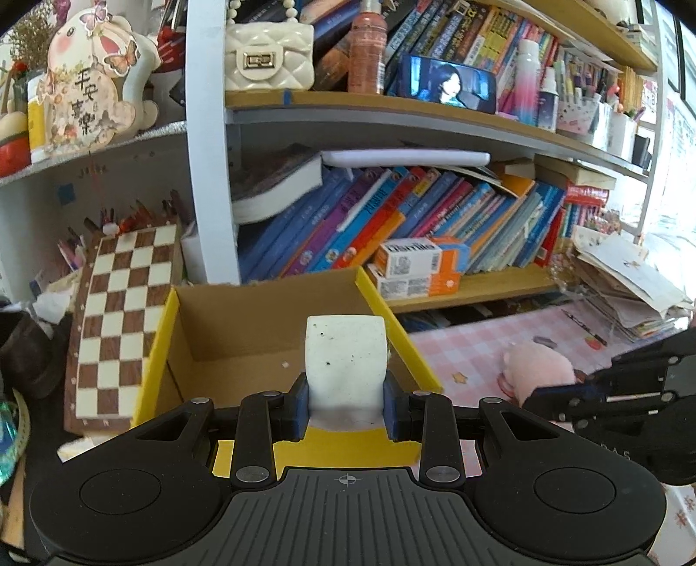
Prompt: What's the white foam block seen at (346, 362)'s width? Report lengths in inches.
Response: The white foam block seen at (346, 362): about 1.3 inches.

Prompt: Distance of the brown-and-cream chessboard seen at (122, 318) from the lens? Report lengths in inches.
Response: Looks like 12.3 inches.

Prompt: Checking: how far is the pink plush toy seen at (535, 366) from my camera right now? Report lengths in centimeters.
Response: It's roughly 33.1 centimeters from the lens.

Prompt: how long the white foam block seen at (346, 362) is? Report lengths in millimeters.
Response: That's around 55 millimeters.

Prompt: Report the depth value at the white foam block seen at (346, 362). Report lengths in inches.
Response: The white foam block seen at (346, 362) sits about 5.5 inches away.

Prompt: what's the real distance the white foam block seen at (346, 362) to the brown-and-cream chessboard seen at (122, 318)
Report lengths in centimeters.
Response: About 31.5 centimeters apart.

